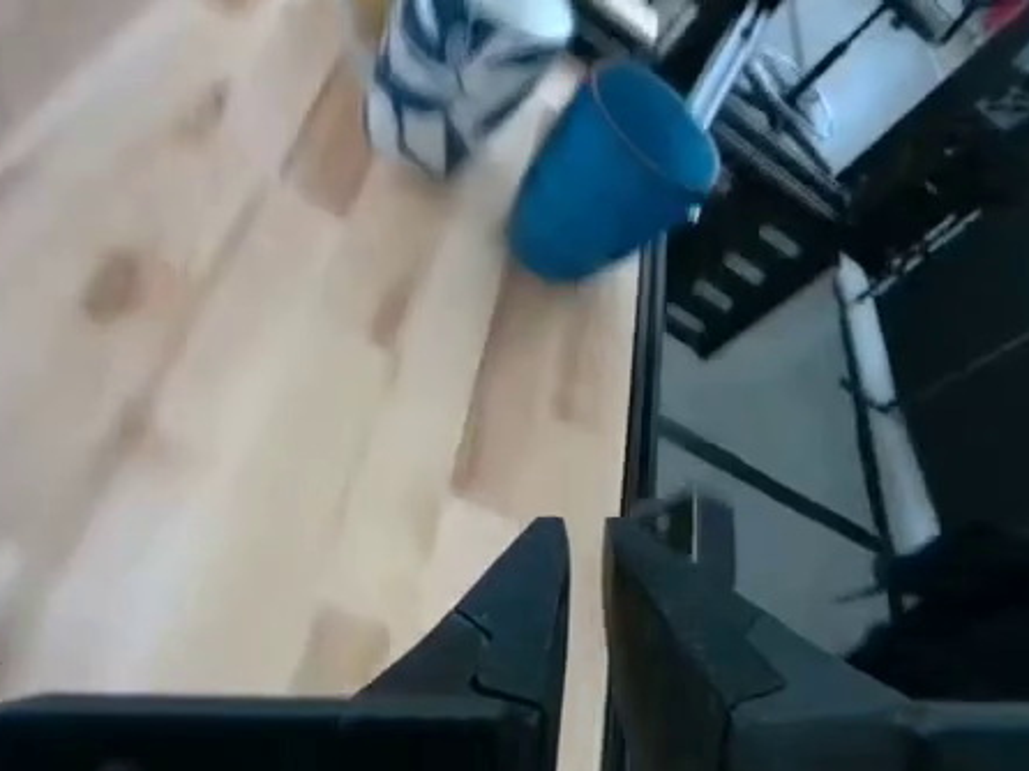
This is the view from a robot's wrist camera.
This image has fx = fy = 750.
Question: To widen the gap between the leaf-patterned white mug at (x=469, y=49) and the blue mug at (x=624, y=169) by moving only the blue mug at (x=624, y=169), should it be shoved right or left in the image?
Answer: right

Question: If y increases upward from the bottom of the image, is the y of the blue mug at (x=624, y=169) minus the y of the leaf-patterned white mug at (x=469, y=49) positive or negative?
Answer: negative

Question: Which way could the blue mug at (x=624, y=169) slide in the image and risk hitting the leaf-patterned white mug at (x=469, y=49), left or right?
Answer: left

